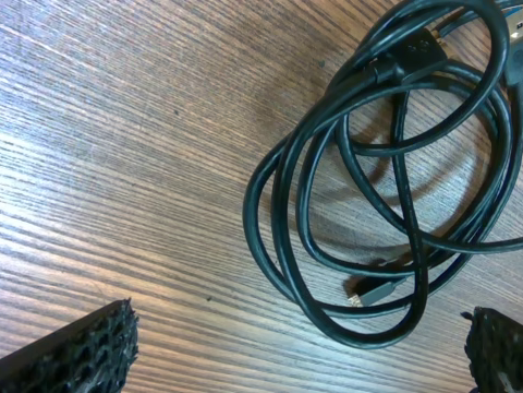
What left-right and up-down translation of the end effector aligns it with the USB plug at (518, 55), leaving depth alone (mm)? Roughly is fine. Tell me briefly.

Roughly 92 mm right and 61 mm up.

Left/right offset of the small metal-tipped plug at (376, 293) with respect to the end effector (mm)? Roughly is fine. Tell me briefly.

Close to 39 mm right.

how far forward along the approach axis is the small metal-tipped plug at (376, 293) relative to the finger tips
Use mm. Roughly is fine. Tell me briefly.

Approximately 85 mm.

how far ahead of the gripper tips is the USB plug at (518, 55) along its axis
Use mm. Roughly is fine. Tell me briefly.

About 94 mm along the axis.

